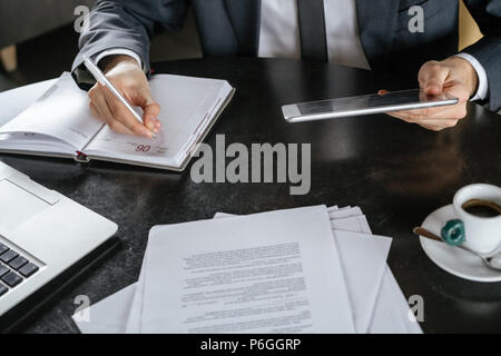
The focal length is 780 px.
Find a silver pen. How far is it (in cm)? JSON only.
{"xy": [111, 88], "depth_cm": 96.1}
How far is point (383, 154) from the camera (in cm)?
94.2
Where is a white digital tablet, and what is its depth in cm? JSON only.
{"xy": [364, 105], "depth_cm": 91.6}
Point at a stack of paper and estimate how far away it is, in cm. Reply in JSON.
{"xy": [261, 276], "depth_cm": 79.6}
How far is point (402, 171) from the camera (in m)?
0.912
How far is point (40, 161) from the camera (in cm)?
98.2
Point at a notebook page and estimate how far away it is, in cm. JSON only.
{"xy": [173, 118], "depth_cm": 100.0}
